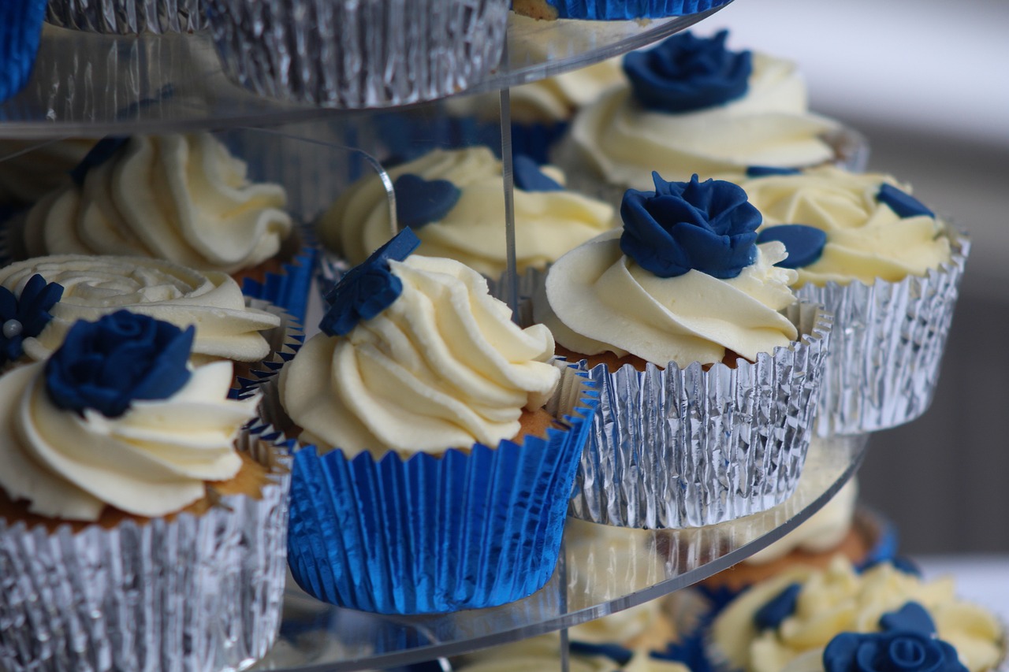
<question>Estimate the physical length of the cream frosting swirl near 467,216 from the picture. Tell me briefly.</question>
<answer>7.5 cm end to end.</answer>
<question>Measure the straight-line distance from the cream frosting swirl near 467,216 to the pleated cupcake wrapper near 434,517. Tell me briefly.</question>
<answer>Estimated: 11.4 cm.</answer>
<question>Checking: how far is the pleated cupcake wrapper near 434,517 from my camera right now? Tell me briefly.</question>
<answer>38.7 cm from the camera.</answer>
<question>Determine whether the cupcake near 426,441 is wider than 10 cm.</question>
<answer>No.</answer>
